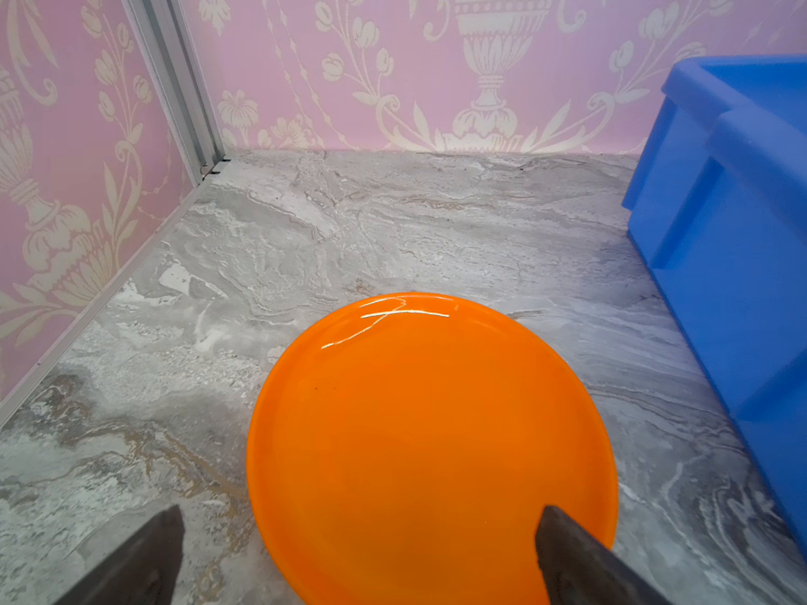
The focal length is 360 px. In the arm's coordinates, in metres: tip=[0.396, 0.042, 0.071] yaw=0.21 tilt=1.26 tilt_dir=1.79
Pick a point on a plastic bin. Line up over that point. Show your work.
Plastic bin: pixel (758, 309)
Where the gripper would land: (361, 573)
Offset right in the picture ≈ 0.165 m
Offset up in the picture ≈ 0.073 m
Picture right, in the arm's axes = (cos(yaw), sin(yaw)) = (cos(0.21), sin(0.21)) = (0.978, 0.208)
Picture up, in the arm's axes = (-sin(yaw), cos(yaw)) = (-0.208, 0.978)
Move = offset right × picture right + offset up × picture up = 0.165 × (0.978, 0.208) + 0.073 × (-0.208, 0.978) = (0.146, 0.106) m
Target = tip + move = (0.396, 0.042) + (0.146, 0.106) = (0.542, 0.148) m
Distance to move = √(0.146² + 0.106²) = 0.180 m
Lined up before the move (within 0.02 m)? 0.180 ≥ 0.02, so no
